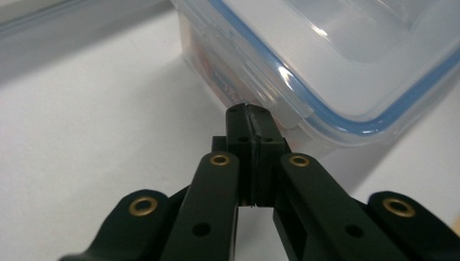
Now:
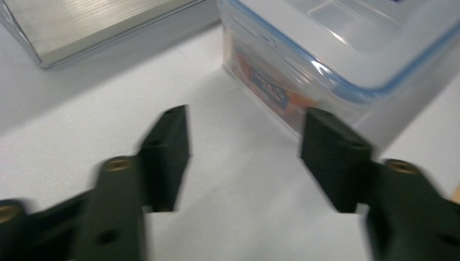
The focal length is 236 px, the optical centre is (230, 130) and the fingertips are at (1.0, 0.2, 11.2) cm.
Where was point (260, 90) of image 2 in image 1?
[222, 93]
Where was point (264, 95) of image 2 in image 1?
[226, 99]
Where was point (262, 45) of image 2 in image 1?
[217, 38]
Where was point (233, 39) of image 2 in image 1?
[189, 24]
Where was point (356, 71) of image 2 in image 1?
[340, 90]
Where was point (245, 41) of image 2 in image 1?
[197, 31]
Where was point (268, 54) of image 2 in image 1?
[225, 53]
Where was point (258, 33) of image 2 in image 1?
[213, 21]
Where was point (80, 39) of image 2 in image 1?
out of view
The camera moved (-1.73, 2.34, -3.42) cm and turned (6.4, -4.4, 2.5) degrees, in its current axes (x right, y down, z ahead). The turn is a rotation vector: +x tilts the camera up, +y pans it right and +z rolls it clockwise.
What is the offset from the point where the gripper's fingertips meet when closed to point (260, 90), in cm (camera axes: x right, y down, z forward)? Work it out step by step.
In image 1: (222, 93)
Lens distortion: small
Without the rotation = (222, 93) rotated by (-6.4, 4.4, -2.5) degrees = (239, 120)
Disparity in y = 120 - 90 = 30 px
Pixels from centre = 120 - 130 = -10 px
Depth = (focal length * move down - pixels from centre * move ahead) / disparity = (236 * 2.34 - (-10) * (-3.42)) / 30 = (552.24 - 34.2) / 30 = 518.04 / 30 = 17.3 cm
Right of the camera = (x - centre x) * depth / focal length = (260 - 230) * 17.3 / 236 = 2.2 cm
Down from the camera = (y - centre y) * depth / focal length = (90 - 130) * 17.3 / 236 = -2.9 cm
Offset = (right, down, depth) - fingertips = (2.2, -2.9, 17.3) - (1.0, 0.2, 11.2) = (1.2, -3.1, 6.1) cm
Between the fingers? no
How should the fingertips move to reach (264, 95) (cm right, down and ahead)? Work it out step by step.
In image 1: (226, 99)
Lens distortion: small
Without the rotation = (226, 99) rotated by (-6.4, 4.4, -2.5) degrees = (243, 125)
Disparity in y = 125 - 95 = 30 px
Pixels from centre = 125 - 130 = -5 px
Depth = (focal length * move down - pixels from centre * move ahead) / disparity = (236 * 2.34 - (-5) * (-3.42)) / 30 = (552.24 - 17.1) / 30 = 535.14 / 30 = 17.8 cm
Right of the camera = (x - centre x) * depth / focal length = (264 - 230) * 17.8 / 236 = 2.6 cm
Down from the camera = (y - centre y) * depth / focal length = (95 - 130) * 17.8 / 236 = -2.6 cm
Offset = (right, down, depth) - fingertips = (2.6, -2.6, 17.8) - (1.0, 0.2, 11.2) = (1.6, -2.8, 6.6) cm
Between the fingers? no
